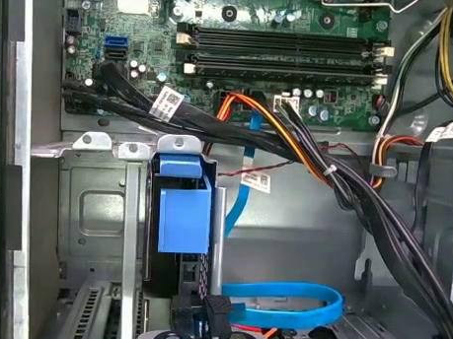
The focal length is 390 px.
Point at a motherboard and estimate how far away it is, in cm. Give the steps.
Location: (205, 9)
Opposite edges: (64, 26), (388, 26)
Size in the image = 388 - 64 = 324 px
Real size: about 24.3 cm
Distance from the camera = focal length * real size / size in the image = 390 * 24.3 / 324 = 29.2 cm
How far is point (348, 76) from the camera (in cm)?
28.0
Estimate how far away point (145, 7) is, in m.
0.288
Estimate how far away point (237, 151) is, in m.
0.265
